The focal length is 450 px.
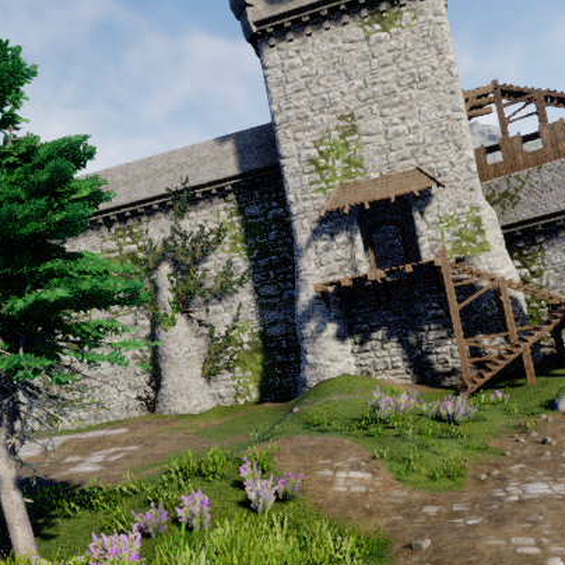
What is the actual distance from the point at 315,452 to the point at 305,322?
12.3 m

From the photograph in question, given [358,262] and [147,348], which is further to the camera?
[147,348]

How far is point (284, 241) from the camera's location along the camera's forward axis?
27.6 metres

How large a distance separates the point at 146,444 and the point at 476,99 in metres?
26.2

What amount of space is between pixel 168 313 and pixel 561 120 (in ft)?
80.6

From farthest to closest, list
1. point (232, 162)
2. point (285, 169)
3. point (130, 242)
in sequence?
1. point (130, 242)
2. point (232, 162)
3. point (285, 169)

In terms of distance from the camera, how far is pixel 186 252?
95.1ft

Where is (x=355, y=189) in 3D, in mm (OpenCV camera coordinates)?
(3859, -4706, 23225)

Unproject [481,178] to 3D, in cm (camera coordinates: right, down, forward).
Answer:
(1113, -575, 2436)

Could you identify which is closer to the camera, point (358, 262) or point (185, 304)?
point (358, 262)

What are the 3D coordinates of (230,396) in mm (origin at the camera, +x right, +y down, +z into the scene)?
(-3160, 7142, 27797)

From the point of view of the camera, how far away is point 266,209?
2810 cm

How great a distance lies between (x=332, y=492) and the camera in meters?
9.11

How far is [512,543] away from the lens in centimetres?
569

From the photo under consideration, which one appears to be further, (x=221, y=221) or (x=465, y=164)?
(x=221, y=221)

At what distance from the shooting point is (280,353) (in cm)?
2708

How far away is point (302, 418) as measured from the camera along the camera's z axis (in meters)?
15.8

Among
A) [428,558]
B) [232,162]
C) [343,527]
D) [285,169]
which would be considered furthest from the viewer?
[232,162]

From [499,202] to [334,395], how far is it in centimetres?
1404

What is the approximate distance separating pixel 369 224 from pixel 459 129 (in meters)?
6.38

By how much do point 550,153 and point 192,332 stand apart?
2286cm

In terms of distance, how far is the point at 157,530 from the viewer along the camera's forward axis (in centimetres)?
853

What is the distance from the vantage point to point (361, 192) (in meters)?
22.9
